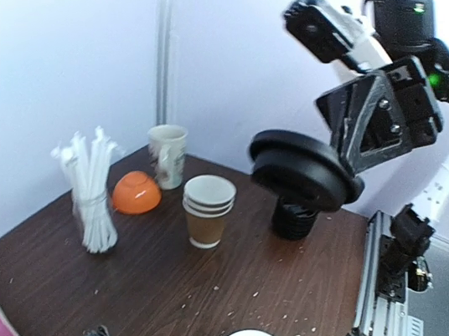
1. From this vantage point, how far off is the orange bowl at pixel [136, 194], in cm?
~59.4 cm
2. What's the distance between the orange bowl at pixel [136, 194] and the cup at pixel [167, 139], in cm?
~14.0 cm
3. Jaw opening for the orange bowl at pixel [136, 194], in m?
~0.103 m
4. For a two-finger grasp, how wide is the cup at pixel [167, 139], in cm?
~7.9 cm
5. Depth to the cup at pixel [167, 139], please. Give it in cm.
~60.1 cm
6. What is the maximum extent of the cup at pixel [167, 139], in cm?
~16.0 cm
